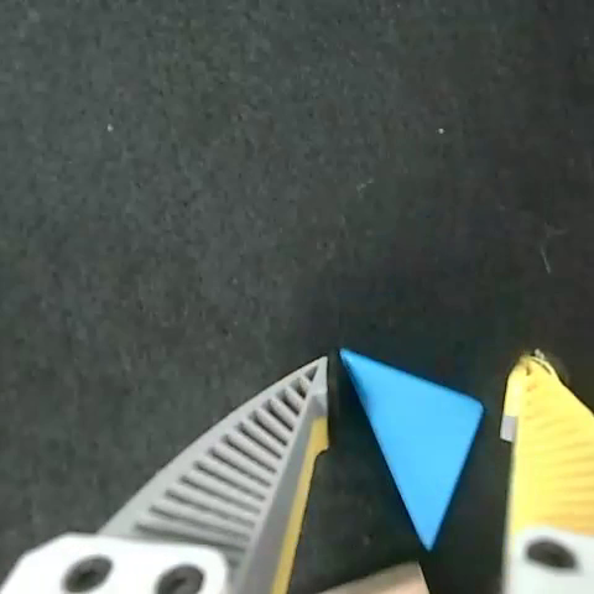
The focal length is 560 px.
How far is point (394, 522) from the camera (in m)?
0.13
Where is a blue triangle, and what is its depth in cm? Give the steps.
Pixel: (416, 449)
Edges: (381, 451), (483, 407)
Span in the image = sqrt((483 - 381)^2 + (451 - 407)^2) = 111 px
True span ≈ 2.5 cm
Distance = focal length * true span / span in the image = 560 * 2.5 / 111 = 12.6 cm
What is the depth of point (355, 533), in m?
0.13
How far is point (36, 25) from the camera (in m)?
0.12
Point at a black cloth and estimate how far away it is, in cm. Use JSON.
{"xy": [228, 187], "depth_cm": 12.5}
